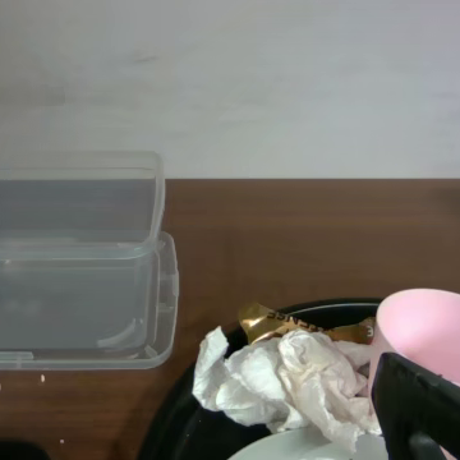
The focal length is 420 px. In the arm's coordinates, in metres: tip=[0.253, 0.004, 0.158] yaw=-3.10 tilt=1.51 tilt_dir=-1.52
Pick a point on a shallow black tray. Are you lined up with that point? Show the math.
Shallow black tray: at (193, 433)
Where the gripper would land if it went straight down: below the picture
Gap right in the picture ≈ 0.011 m
Gap up in the picture ≈ 0.101 m
Picture right, in the arm's axes = (cos(yaw), sin(yaw)) = (cos(-3.10), sin(-3.10)) = (-0.999, -0.042)
Picture up, in the arm's axes = (-sin(yaw), cos(yaw)) = (0.042, -0.999)
Move = gap right * picture right + gap up * picture up = 0.011 * (-0.999, -0.042) + 0.101 * (0.042, -0.999) = (-0.007, -0.101) m
New position = tip + move = (0.253, 0.004) + (-0.007, -0.101) = (0.246, -0.097) m
Length of the move = sqrt((-0.007)^2 + (-0.101)^2) = 0.101 m
Lined up (within 0.02 m)? 0.101 >= 0.02, so no
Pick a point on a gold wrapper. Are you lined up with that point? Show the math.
Gold wrapper: at (265, 323)
Where the gripper would land if it went straight down: below the picture
Gap right in the picture ≈ 0.063 m
Gap up in the picture ≈ 0.160 m
Picture right, in the arm's axes = (cos(yaw), sin(yaw)) = (cos(-3.10), sin(-3.10)) = (-0.999, -0.042)
Picture up, in the arm's axes = (-sin(yaw), cos(yaw)) = (0.042, -0.999)
Move = gap right * picture right + gap up * picture up = 0.063 * (-0.999, -0.042) + 0.160 * (0.042, -0.999) = (-0.056, -0.162) m
New position = tip + move = (0.253, 0.004) + (-0.056, -0.162) = (0.197, -0.158) m
Length of the move = sqrt((-0.056)^2 + (-0.162)^2) = 0.171 m
Lined up (within 0.02 m)? 0.171 >= 0.02, so no
